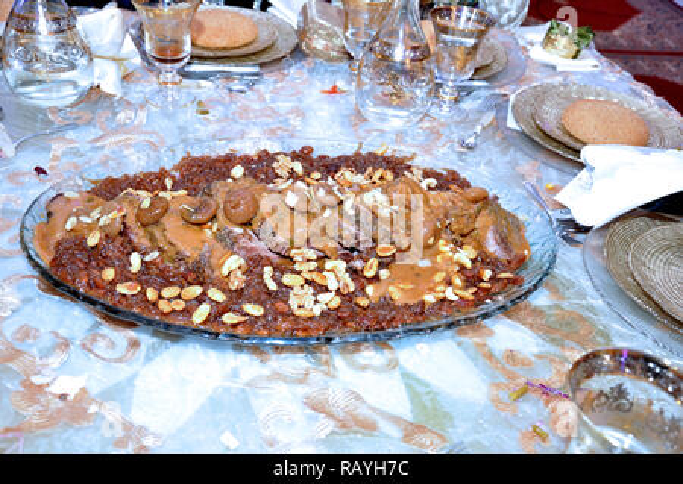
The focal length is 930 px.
1. distance camera the stemmed wine glass at pixel (456, 49)
1179 mm
2. distance camera the round bread loaf at pixel (604, 123)
1145 mm
3. distance camera the surface at (55, 298)
877 mm
